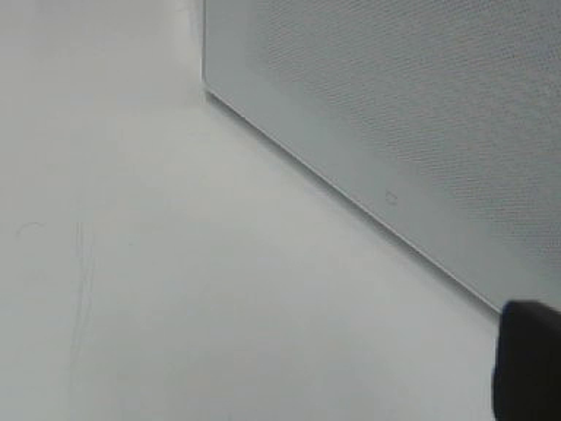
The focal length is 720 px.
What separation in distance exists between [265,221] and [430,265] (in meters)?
0.109

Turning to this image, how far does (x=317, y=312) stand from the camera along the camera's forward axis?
440 millimetres

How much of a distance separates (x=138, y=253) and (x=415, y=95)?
0.195 m

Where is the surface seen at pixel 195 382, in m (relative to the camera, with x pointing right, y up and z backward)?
(-0.048, -0.096, -0.402)

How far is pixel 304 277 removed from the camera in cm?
45.6

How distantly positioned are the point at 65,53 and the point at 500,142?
366 mm

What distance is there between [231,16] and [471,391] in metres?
0.272

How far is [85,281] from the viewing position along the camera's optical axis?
43.8 cm

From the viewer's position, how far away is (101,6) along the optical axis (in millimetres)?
625

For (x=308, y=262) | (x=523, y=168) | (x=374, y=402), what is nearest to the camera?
(x=523, y=168)

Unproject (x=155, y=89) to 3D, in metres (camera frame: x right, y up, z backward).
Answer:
(-0.098, 0.095, -0.559)

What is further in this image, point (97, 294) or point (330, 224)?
point (330, 224)

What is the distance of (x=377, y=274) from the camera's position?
46.3 cm

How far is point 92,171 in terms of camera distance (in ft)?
1.632

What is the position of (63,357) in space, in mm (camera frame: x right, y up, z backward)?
(-123, -84, -404)

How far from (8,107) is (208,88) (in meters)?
0.154

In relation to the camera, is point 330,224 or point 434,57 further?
point 330,224

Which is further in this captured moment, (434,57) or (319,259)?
(319,259)

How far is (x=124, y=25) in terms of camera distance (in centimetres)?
61.0

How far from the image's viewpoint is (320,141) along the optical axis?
47.7cm

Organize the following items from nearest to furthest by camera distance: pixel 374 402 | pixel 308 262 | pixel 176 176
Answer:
pixel 374 402
pixel 308 262
pixel 176 176

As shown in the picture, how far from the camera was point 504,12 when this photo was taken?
0.331 metres

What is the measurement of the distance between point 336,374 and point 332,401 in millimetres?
16
